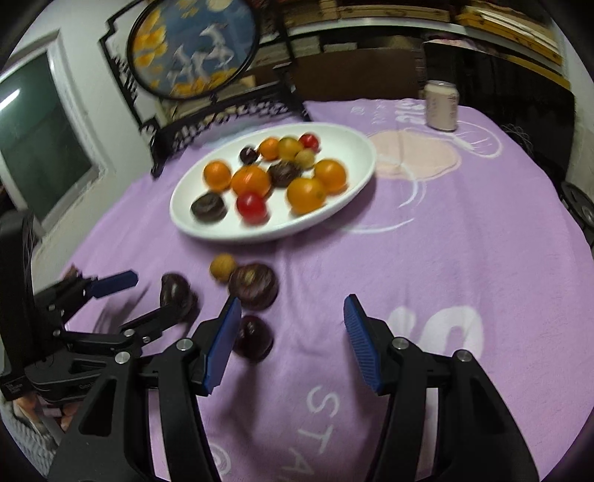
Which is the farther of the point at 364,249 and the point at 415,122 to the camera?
the point at 415,122

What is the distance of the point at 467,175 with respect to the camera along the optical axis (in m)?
0.211

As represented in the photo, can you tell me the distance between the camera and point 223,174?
270 mm

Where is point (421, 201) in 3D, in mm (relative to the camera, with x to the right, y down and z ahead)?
(130, -41, 204)

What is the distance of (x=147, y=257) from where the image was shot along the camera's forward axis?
0.244 metres

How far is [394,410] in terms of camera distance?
46 millimetres

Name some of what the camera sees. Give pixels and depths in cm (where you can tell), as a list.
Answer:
- black carved stand (193, 47)
- cherry (254, 338): 13.3 cm

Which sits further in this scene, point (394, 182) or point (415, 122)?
point (415, 122)

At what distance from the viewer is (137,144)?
1.084 m

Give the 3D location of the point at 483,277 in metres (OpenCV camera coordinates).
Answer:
(0.147, 0.027, 0.130)

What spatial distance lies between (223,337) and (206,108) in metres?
0.518

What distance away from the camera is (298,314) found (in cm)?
15.8

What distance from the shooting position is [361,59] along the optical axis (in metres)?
0.768

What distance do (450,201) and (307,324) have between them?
0.186 metres

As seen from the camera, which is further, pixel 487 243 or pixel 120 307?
pixel 120 307

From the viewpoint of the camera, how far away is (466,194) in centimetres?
19.2

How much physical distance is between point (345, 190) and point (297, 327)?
14.7 centimetres

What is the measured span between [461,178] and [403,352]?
0.241m
